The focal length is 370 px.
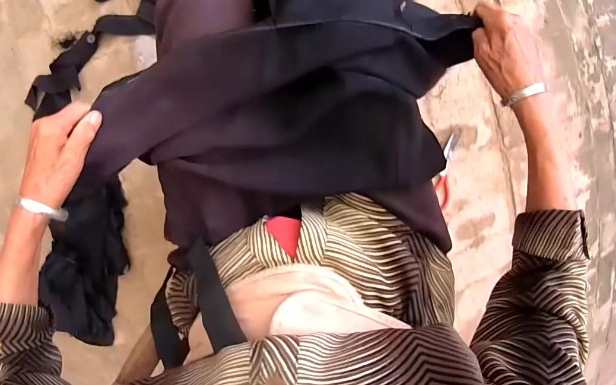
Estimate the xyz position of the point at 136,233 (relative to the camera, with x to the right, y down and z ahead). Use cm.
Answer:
(-42.0, 10.7, 82.5)

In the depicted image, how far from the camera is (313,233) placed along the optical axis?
1.125 feet

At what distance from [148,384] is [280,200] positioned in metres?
0.23

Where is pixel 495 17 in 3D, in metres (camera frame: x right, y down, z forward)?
(0.192, -0.170, 0.300)

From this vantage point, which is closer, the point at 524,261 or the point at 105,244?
the point at 524,261

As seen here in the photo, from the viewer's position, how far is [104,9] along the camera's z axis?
27.05 inches

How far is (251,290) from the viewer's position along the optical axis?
33.9 cm

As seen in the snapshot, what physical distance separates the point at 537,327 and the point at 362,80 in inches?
10.90

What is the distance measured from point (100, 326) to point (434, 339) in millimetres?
921

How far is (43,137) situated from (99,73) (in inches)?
22.14

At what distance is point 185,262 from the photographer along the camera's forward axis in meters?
0.39

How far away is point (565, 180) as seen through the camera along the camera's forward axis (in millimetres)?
296

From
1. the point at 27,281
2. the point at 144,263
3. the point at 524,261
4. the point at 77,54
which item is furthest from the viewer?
the point at 144,263

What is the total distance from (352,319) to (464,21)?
331 millimetres

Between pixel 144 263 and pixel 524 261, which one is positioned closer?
pixel 524 261

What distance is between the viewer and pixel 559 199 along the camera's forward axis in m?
0.29

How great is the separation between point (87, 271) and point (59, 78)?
19.43 inches

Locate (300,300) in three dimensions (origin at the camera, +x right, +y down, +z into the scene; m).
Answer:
(-0.006, 0.095, 0.313)

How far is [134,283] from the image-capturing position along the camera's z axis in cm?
85.8

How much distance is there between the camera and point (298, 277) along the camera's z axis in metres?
0.33

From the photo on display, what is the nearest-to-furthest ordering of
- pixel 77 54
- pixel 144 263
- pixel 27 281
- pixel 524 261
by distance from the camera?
pixel 27 281
pixel 524 261
pixel 77 54
pixel 144 263

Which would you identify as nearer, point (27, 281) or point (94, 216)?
point (27, 281)

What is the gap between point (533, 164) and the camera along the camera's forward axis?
31.6 centimetres
